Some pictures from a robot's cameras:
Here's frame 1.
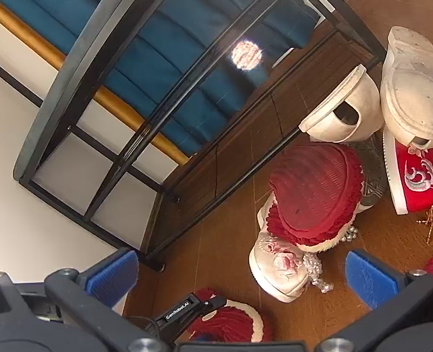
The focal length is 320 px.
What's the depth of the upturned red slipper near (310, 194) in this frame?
~0.337 metres
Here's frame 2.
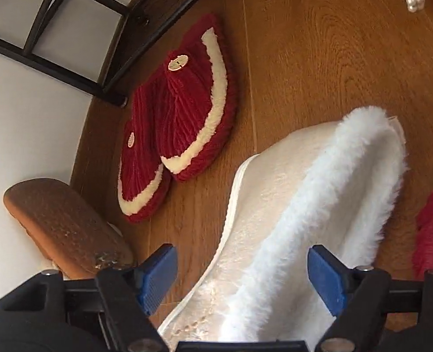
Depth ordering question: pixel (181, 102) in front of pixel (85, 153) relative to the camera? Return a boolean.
True
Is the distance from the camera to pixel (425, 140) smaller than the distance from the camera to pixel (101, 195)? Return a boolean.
True
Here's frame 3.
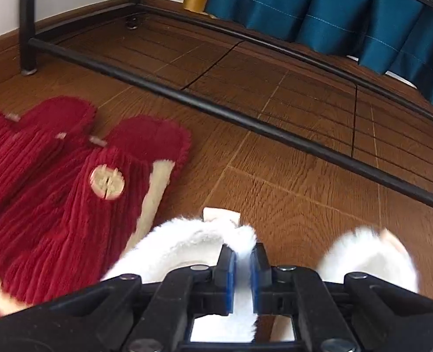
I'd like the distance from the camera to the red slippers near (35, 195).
~0.234 metres
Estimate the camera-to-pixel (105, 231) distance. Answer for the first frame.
~0.839 metres
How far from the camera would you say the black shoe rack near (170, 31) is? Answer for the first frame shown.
~0.830 metres
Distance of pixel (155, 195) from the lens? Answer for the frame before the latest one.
~0.391 metres
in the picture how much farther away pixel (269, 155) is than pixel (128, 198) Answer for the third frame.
~0.163 metres
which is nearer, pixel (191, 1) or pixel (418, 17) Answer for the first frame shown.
Pixel (418, 17)
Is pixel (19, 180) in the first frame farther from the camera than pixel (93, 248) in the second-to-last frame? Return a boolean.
True
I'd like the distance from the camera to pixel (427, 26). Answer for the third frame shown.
~0.474 metres
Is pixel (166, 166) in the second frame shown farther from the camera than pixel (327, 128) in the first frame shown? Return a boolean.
True
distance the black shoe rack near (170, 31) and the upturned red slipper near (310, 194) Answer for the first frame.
~0.684 metres
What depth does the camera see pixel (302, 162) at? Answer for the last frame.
~0.418 metres
